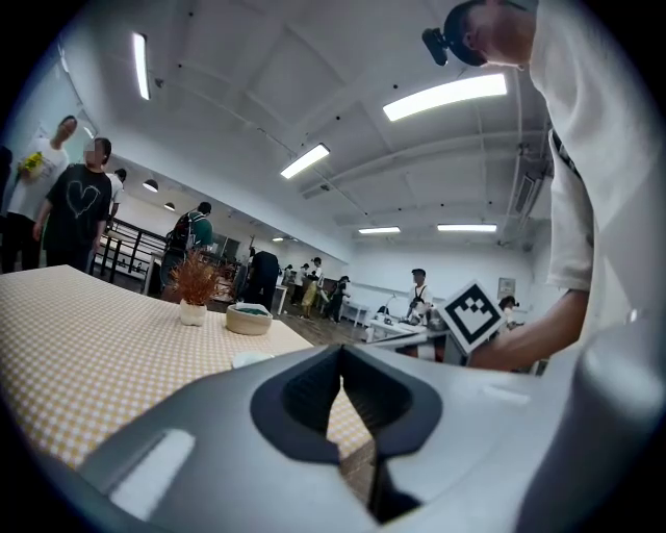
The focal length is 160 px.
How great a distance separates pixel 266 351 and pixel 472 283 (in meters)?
0.604

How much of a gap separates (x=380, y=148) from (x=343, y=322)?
15.480ft

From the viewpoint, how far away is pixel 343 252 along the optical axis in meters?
5.400

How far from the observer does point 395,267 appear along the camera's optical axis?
4773 millimetres

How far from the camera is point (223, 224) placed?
4.047 meters

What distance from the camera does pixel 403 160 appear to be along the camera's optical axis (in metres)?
2.359

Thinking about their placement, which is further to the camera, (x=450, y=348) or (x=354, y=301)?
(x=354, y=301)

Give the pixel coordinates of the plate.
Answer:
(250, 360)

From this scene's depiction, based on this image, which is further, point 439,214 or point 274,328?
point 439,214

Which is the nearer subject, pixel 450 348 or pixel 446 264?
pixel 450 348

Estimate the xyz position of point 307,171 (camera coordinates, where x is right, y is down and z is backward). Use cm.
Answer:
(-64.5, -218.6, -326.5)

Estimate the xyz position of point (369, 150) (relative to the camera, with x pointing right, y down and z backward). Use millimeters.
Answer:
(627, -2111, -2450)

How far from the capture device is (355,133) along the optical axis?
86.57 inches

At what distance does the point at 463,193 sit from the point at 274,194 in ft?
13.889

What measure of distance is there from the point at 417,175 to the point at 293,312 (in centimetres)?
452.1

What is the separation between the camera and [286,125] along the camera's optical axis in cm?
225.0

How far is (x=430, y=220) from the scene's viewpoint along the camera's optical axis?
3629mm

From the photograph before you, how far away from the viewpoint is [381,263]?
5.058 meters
